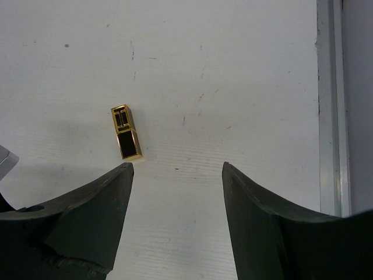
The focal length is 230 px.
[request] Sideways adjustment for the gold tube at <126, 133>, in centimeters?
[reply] 7.5 cm to the left
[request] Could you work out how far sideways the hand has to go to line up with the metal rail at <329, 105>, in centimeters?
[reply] 20.9 cm to the right
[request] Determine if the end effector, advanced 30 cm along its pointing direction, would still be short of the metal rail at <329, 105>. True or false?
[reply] false
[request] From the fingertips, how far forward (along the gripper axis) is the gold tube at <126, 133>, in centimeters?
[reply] 12.3 cm
